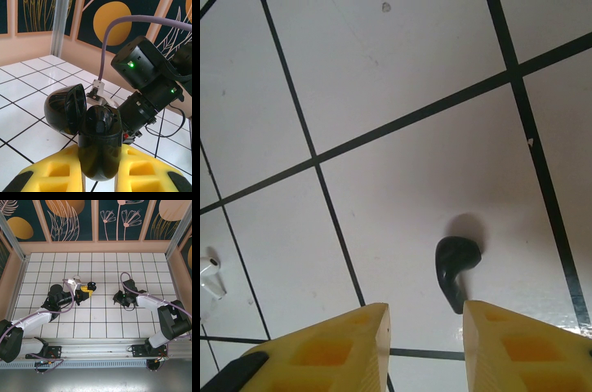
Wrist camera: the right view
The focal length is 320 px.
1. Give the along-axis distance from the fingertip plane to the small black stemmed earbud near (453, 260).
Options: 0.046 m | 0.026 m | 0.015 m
0.026 m
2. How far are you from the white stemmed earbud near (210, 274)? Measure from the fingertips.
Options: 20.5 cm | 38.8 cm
20.5 cm
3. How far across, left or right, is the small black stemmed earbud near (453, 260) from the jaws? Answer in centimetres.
1.0 cm right
